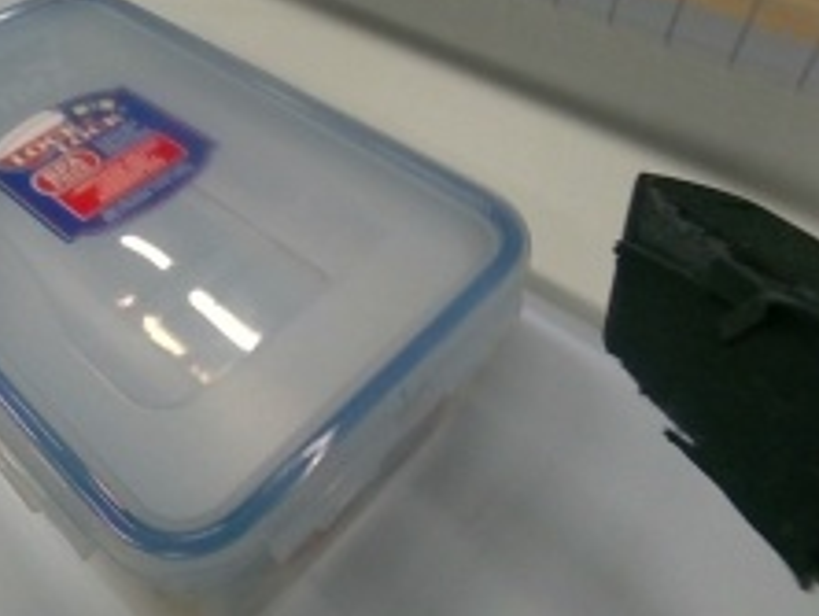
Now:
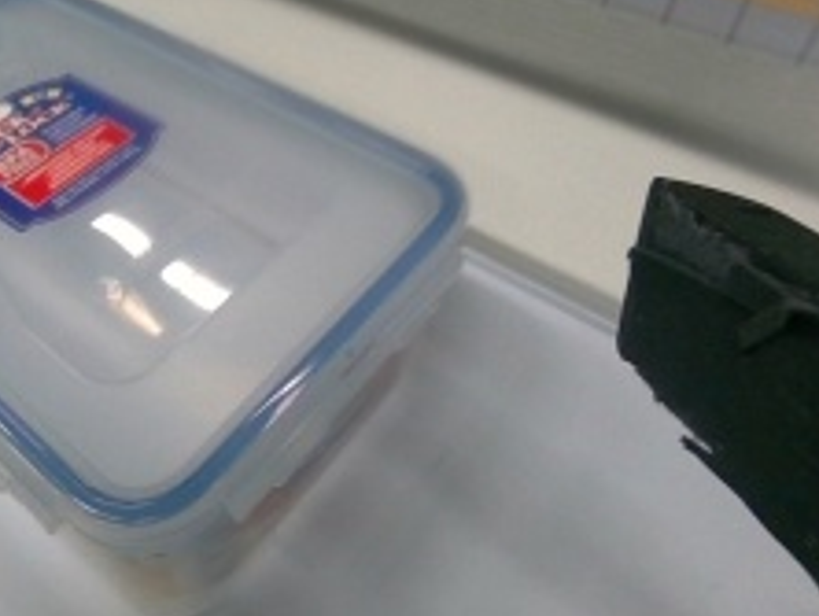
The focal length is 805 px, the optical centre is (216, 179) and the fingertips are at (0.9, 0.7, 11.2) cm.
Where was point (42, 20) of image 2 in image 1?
[97, 29]
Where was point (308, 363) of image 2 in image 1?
[359, 401]
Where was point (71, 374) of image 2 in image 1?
[114, 394]
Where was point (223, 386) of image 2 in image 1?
[270, 419]
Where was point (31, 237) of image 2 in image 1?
[78, 249]
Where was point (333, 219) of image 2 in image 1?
[389, 253]
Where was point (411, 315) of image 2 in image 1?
[466, 357]
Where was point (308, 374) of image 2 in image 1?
[358, 412]
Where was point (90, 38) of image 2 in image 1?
[145, 51]
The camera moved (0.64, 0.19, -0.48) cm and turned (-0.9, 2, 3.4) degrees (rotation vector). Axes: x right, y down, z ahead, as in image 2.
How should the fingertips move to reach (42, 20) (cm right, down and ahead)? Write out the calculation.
Match in image 1: (97, 29)
Lens distortion: small
Without the rotation = (97, 29) rotated by (0.9, -2, -3.4) degrees = (59, 23)
Shift in x = 59 − 42 = 17 px
Pixels from centre = 59 − 216 = -157 px
Depth = (focal length × move right − pixels from centre × move ahead) ÷ shift = (805 × 0.64 − (-157) × (-0.48)) ÷ 17 = (515.2 − 75.36) ÷ 17 = 439.84 ÷ 17 = 25.9 cm
Right of the camera = (x − centre x) × depth ÷ focal length = (42 − 216) × 25.9 ÷ 805 = -5.6 cm
Down from the camera = (y − centre y) × depth ÷ focal length = (20 − 179) × 25.9 ÷ 805 = -5.1 cm
From the fingertips = (right, down, depth) − fingertips = (-5.6, -5.1, 25.9) − (0.9, 0.7, 11.2) = (-6.5, -5.8, 14.7) cm
Between the fingers? no
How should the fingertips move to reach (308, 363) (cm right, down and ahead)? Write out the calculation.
Match in image 1: (359, 401)
Lens distortion: small
Without the rotation = (359, 401) rotated by (0.9, -2, -3.4) degrees = (342, 378)
Shift in x = 342 − 308 = 34 px
Pixels from centre = 342 − 216 = 126 px
Depth = (focal length × move right − pixels from centre × move ahead) ÷ shift = (805 × 0.64 − 126 × (-0.48)) ÷ 34 = (515.2 − (-60.48)) ÷ 34 = 575.68 ÷ 34 = 16.9 cm
Right of the camera = (x − centre x) × depth ÷ focal length = (308 − 216) × 16.9 ÷ 805 = 1.9 cm
Down from the camera = (y − centre y) × depth ÷ focal length = (363 − 179) × 16.9 ÷ 805 = 3.9 cm
From the fingertips = (right, down, depth) − fingertips = (1.9, 3.9, 16.9) − (0.9, 0.7, 11.2) = (1.0, 3.2, 5.7) cm
Between the fingers? no
